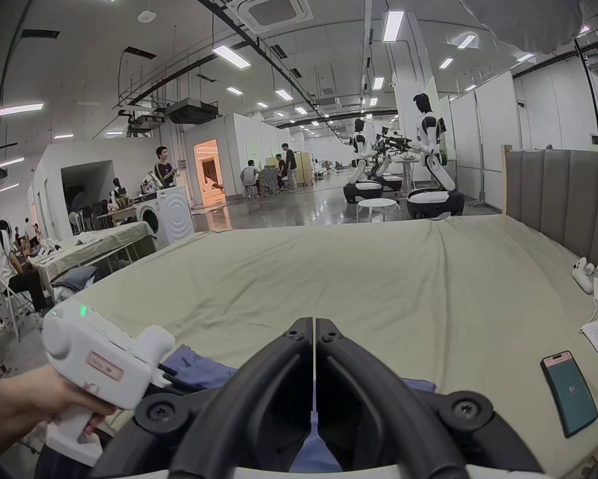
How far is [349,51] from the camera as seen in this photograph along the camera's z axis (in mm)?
5533

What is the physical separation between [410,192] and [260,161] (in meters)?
6.389

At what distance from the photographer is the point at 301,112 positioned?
7398 millimetres

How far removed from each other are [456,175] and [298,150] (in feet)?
18.110

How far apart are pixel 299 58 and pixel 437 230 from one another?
8.317 m

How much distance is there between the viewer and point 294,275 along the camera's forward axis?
659mm

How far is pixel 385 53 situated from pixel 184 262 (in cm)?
792.1

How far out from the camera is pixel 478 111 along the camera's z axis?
83.39 inches

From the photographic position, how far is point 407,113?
15.854ft

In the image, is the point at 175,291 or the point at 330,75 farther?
the point at 330,75

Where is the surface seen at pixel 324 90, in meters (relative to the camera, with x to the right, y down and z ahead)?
(0.924, -5.852, 7.269)

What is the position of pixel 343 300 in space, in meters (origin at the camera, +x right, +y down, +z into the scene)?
(0.103, 0.144, 0.500)

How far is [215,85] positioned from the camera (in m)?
6.866

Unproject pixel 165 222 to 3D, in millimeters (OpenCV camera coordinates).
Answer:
(-1744, -204, 2540)

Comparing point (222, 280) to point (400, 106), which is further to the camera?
point (400, 106)

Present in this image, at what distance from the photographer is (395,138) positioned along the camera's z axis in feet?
6.866

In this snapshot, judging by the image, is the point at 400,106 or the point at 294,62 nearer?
the point at 400,106

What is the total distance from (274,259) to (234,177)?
727.0 centimetres

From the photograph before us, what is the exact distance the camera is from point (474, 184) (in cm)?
279.0

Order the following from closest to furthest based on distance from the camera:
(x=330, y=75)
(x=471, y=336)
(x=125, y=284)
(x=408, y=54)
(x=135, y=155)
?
(x=471, y=336)
(x=125, y=284)
(x=408, y=54)
(x=135, y=155)
(x=330, y=75)

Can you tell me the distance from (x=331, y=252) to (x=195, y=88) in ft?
29.036

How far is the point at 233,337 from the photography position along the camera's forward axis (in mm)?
421

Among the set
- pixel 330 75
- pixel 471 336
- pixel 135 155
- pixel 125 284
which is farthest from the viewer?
pixel 330 75
